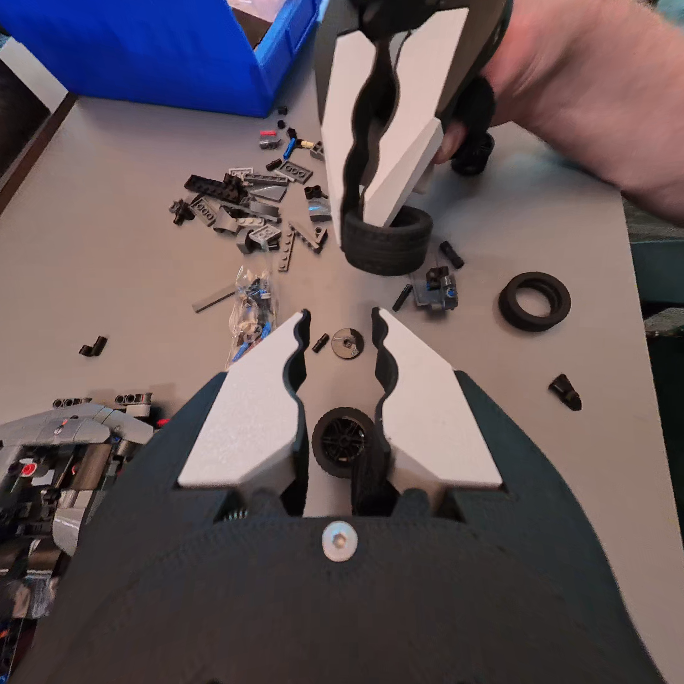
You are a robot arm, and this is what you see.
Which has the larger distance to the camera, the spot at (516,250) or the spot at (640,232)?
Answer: The spot at (640,232).
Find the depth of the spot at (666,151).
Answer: About 208 millimetres.
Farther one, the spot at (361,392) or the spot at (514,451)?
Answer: The spot at (361,392).
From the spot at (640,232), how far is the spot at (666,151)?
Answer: About 1300 millimetres.
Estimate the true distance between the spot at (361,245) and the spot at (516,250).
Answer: About 163 millimetres.
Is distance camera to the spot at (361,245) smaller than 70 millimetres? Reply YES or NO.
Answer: NO.
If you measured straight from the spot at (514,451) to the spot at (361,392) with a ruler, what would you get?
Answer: About 139 millimetres.
